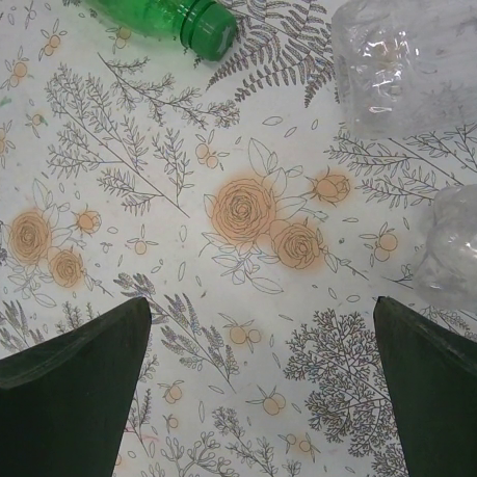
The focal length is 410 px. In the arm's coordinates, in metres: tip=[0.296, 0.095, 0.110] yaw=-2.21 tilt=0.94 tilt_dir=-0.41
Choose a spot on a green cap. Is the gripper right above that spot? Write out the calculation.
Green cap: at (208, 33)
Where the gripper would land: (310, 291)
Offset right in the image ≈ -0.053 m
Offset up in the image ≈ 0.147 m
Image right, in the arm's axes = (cos(yaw), sin(yaw)) = (cos(-2.21), sin(-2.21)) = (-0.597, -0.803)
Image up, in the arm's axes = (-sin(yaw), cos(yaw)) = (0.803, -0.597)
Move = offset right × image right + offset up × image up = -0.053 × (-0.597, -0.803) + 0.147 × (0.803, -0.597) = (0.150, -0.045) m
New position = tip + move = (0.296, 0.095) + (0.150, -0.045) = (0.446, 0.050) m
Distance to move = √(0.150² + (-0.045)²) = 0.157 m
Lined up (within 0.02 m)? 0.157 ≥ 0.02, so no
